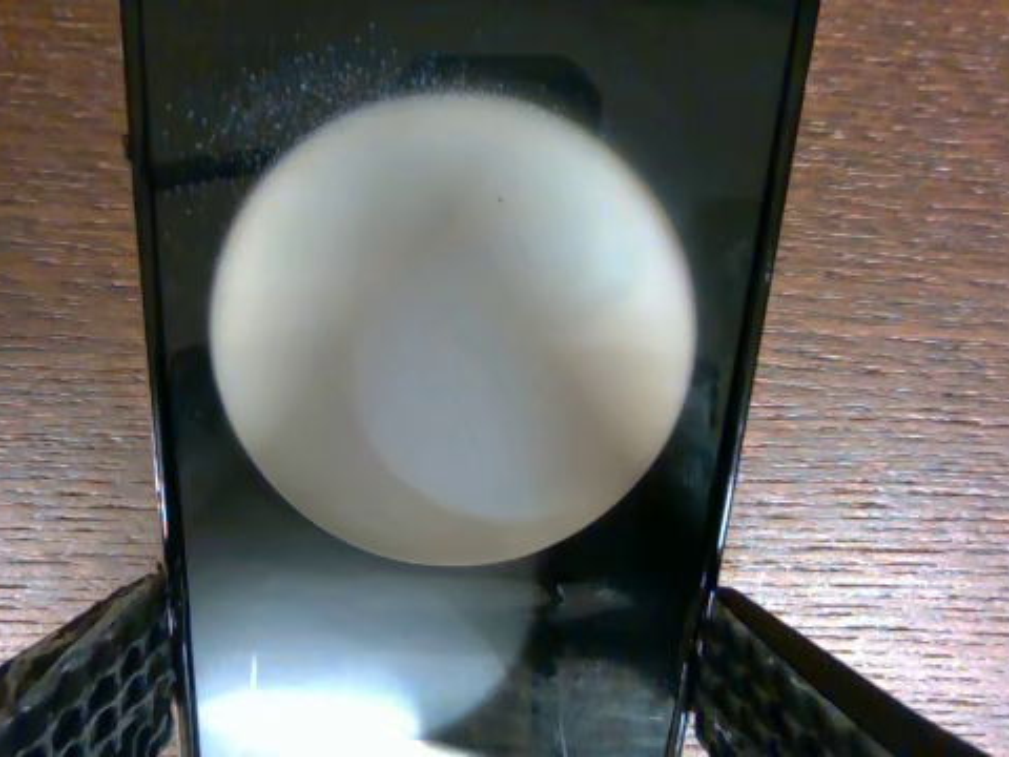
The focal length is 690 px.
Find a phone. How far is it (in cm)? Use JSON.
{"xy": [352, 650], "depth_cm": 9.1}
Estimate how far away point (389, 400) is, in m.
0.079
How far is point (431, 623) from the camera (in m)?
0.089
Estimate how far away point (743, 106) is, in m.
0.074
